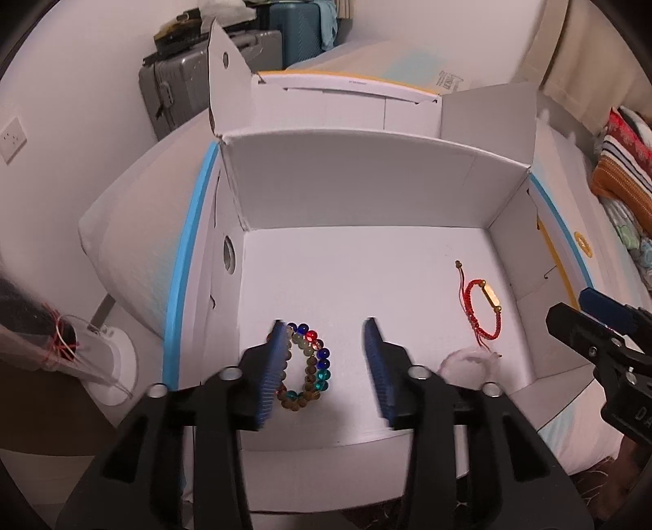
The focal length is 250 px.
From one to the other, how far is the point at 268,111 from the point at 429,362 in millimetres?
411

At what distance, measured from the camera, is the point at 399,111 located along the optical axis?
36.3 centimetres

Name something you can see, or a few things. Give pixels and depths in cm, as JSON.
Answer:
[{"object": "white cardboard box", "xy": [367, 179], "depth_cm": 22.3}]

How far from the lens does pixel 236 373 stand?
0.248 ft

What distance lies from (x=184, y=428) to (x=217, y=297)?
11.6 centimetres

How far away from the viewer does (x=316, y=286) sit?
0.794ft

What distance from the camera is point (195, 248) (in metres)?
0.126

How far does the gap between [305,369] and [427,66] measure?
1.155 m

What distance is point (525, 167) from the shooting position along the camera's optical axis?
202mm

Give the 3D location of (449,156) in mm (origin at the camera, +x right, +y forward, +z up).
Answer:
(119, 200, 106)

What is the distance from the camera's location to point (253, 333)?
215 mm

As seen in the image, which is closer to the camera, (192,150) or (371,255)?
(371,255)

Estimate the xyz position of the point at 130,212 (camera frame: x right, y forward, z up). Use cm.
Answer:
(-27.3, 27.0, 7.9)

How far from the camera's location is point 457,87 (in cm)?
66.5

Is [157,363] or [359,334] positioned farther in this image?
[157,363]

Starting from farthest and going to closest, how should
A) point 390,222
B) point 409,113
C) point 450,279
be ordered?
point 409,113, point 390,222, point 450,279

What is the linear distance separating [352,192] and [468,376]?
0.718 feet

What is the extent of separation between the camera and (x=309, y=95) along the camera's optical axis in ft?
1.102
